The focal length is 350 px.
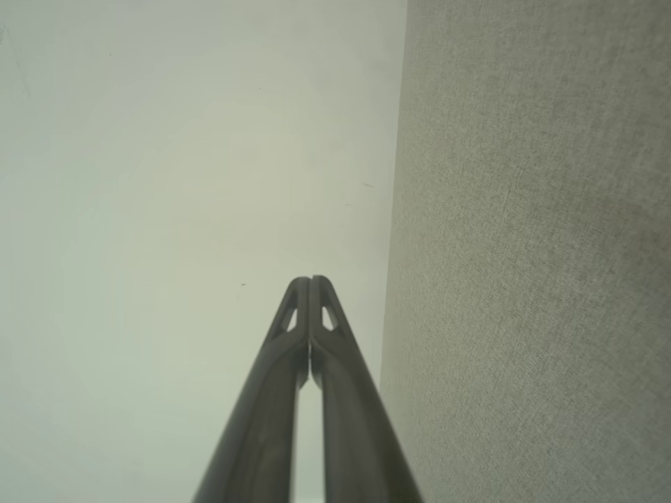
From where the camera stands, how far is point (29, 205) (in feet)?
1.294

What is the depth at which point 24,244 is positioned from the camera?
40.9 cm

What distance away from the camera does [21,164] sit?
382 millimetres

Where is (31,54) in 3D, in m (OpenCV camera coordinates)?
(-0.325, -0.212, 0.356)

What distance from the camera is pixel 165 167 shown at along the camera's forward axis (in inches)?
17.34

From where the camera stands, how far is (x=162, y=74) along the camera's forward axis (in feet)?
1.324

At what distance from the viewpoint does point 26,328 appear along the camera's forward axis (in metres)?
0.447

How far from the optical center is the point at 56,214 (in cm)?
40.2

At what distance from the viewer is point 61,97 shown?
375mm

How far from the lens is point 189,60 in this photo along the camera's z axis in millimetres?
410
